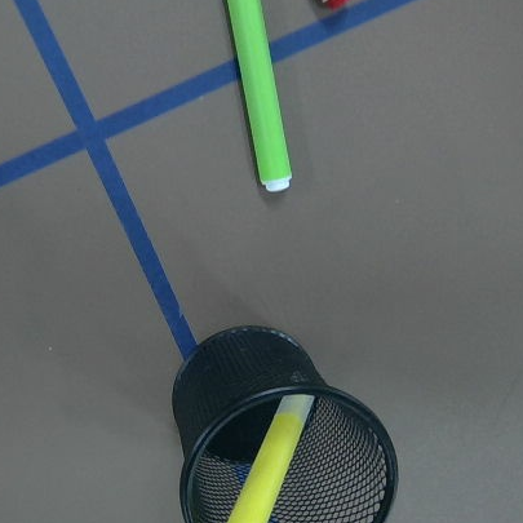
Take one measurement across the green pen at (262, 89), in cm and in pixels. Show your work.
Physical span ≈ 1.5 cm
Opposite edges: (244, 93), (275, 87)
Span in the image = √((275 - 244)² + (93 - 87)²) = 32 px
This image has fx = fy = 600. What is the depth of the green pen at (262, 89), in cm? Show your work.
Distance from the camera = focal length · physical span / span in the image = 600 · 1.5 / 32 = 28.1 cm
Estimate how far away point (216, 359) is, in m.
0.298
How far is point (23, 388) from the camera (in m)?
0.323
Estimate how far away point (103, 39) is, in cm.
28.6
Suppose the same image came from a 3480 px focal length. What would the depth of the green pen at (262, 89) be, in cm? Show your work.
Distance from the camera = focal length · physical span / span in the image = 3480 · 1.5 / 32 = 163.1 cm
